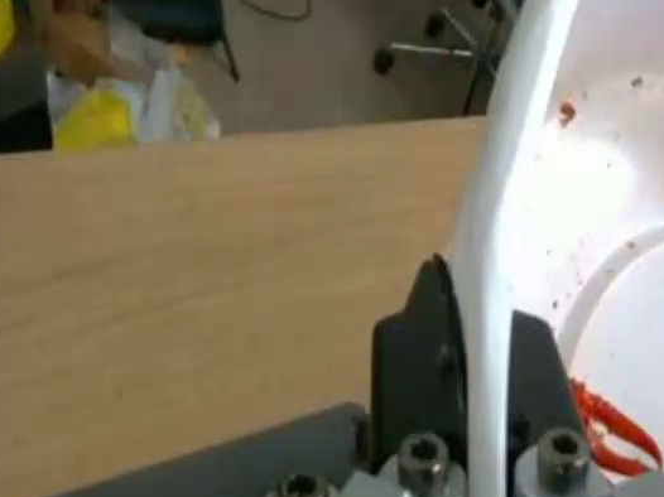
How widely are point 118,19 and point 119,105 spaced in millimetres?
441

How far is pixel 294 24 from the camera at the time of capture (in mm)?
2266

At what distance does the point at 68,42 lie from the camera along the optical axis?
1.613 metres

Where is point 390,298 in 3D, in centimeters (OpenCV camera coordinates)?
(6.0, 3.7, 60.2)

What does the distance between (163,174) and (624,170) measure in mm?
491

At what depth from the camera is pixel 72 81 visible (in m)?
1.648

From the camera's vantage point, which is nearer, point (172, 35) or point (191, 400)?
point (191, 400)

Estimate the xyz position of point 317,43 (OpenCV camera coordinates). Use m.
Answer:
(-0.042, -0.549, 2.250)

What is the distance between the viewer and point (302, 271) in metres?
0.594

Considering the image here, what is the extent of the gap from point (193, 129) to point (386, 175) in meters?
1.072

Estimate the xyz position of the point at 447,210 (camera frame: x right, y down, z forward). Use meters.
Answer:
(0.134, -0.033, 0.693)

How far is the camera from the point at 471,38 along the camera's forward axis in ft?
7.717

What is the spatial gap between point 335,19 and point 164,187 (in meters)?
1.862

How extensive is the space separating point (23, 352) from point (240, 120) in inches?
58.26

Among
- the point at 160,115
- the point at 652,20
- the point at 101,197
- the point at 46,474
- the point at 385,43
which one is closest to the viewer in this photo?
the point at 652,20

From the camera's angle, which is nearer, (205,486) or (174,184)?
(205,486)

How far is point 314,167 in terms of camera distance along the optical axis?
26.72 inches

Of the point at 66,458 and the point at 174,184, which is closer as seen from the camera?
the point at 66,458

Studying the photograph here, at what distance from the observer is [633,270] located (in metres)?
0.199

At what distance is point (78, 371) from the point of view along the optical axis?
48.3 centimetres

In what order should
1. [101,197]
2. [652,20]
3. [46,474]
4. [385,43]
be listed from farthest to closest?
[385,43], [101,197], [46,474], [652,20]

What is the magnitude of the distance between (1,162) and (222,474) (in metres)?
0.300

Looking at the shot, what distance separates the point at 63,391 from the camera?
1.546 ft
